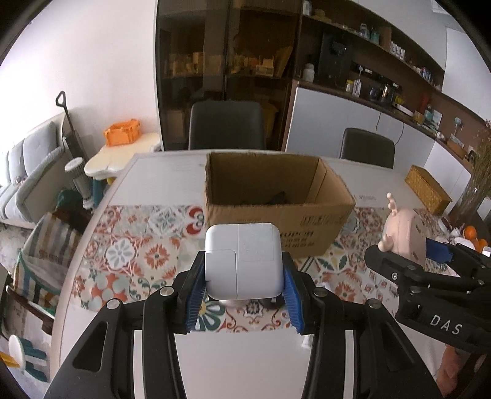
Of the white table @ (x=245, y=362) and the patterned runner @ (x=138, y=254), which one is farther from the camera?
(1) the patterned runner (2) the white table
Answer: (1)
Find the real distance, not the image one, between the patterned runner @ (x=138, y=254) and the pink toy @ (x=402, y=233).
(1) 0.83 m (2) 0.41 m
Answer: (2)
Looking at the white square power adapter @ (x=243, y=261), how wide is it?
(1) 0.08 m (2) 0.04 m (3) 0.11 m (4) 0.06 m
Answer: (2)
